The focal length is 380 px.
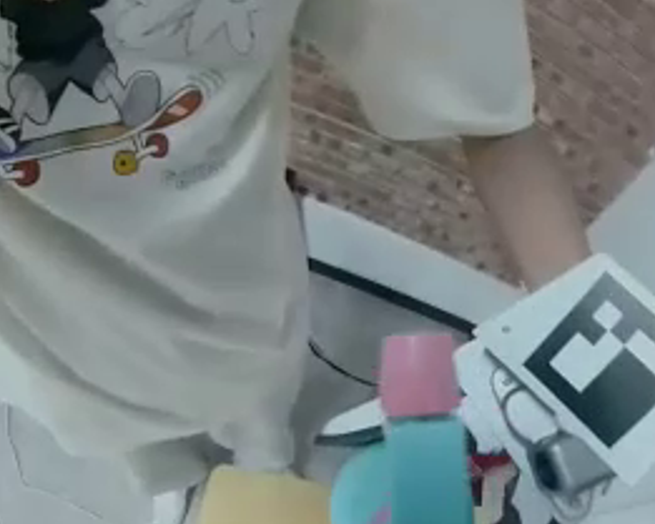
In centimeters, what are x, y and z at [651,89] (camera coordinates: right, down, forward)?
(91.9, -60.7, 90.6)

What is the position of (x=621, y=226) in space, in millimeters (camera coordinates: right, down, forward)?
(963, -179, 1067)

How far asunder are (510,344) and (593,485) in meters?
0.070

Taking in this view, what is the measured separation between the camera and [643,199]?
100.3 centimetres

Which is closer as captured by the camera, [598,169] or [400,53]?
[400,53]

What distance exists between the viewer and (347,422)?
0.638ft

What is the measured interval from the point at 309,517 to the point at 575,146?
4.371ft

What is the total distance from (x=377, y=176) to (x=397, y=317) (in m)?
0.686

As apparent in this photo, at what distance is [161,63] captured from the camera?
0.711 feet

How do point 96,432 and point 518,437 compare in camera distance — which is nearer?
point 518,437

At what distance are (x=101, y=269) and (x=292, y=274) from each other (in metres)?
0.194

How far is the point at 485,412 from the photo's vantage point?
161mm

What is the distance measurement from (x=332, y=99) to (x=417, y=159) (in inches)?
14.20

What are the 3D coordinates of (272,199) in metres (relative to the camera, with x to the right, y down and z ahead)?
(-0.045, -0.052, 0.327)

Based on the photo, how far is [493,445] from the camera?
154mm

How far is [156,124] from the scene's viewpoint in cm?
22.9

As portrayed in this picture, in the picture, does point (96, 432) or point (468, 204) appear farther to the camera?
point (468, 204)

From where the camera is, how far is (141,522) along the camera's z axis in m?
1.083

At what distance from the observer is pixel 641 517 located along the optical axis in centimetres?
50.1

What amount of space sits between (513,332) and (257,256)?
236 mm

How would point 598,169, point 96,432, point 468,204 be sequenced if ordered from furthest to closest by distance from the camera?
point 468,204 > point 598,169 > point 96,432

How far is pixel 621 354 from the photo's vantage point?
112 millimetres

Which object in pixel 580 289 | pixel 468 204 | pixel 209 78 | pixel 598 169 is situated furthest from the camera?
pixel 468 204
